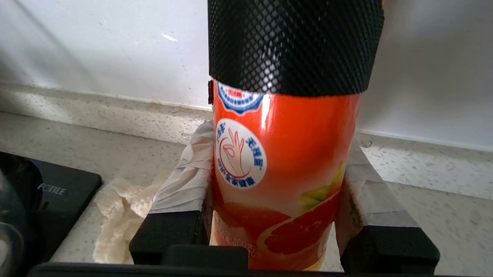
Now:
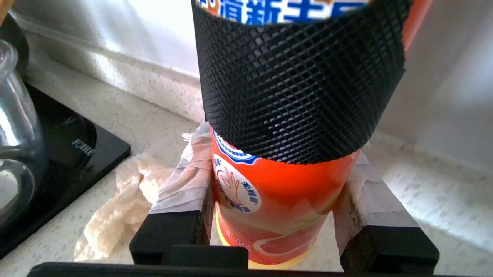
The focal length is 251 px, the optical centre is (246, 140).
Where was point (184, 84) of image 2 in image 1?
[136, 110]
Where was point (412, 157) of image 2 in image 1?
hidden
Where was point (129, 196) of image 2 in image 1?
[120, 218]
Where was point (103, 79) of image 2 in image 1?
[38, 116]
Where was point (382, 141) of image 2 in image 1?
hidden
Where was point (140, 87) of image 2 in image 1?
[87, 118]
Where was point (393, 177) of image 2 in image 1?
hidden
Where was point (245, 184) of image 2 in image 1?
moved
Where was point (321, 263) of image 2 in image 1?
hidden
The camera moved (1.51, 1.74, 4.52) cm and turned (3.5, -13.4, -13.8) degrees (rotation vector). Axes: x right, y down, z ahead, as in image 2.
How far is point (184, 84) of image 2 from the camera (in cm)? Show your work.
Match in image 1: (136, 110)
Lens distortion: small
With the camera's turn undone = (136, 110) rotated by (-3.5, 13.4, 13.8) degrees = (208, 110)
Disparity in y = 110 - 84 = 26 px
Pixels from centre = 110 - 140 = -30 px
Depth = (focal length * move down - pixels from centre * move ahead) / disparity = (251 * 1.74 - (-30) * 4.52) / 26 = (436.74 - (-135.6)) / 26 = 572.34 / 26 = 22.0 cm
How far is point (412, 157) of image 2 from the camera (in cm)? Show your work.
Match in image 1: hidden, so can't triangulate
Estimated depth ≈ 15.6 cm
